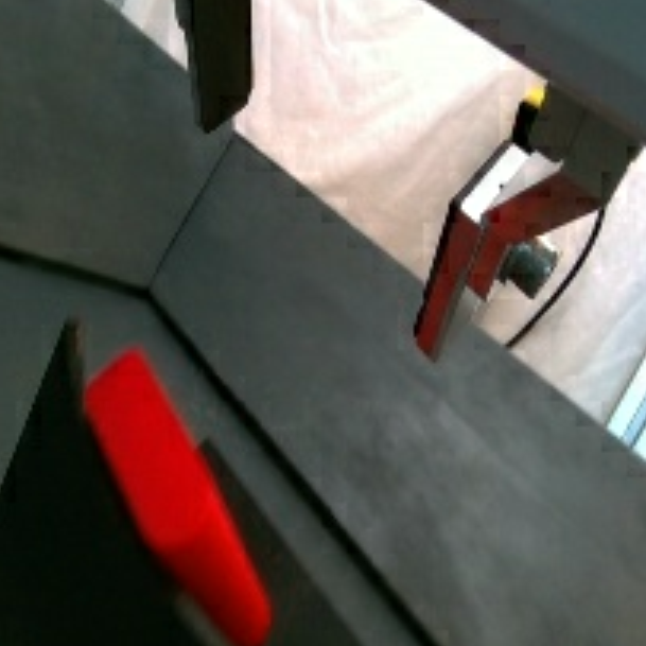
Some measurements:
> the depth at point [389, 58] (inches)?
24.6 in
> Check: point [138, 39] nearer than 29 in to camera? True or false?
true
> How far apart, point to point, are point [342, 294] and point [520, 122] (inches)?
8.4 in
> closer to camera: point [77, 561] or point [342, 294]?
point [77, 561]
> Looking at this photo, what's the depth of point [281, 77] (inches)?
27.2 in
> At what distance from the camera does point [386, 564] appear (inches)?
13.2 in
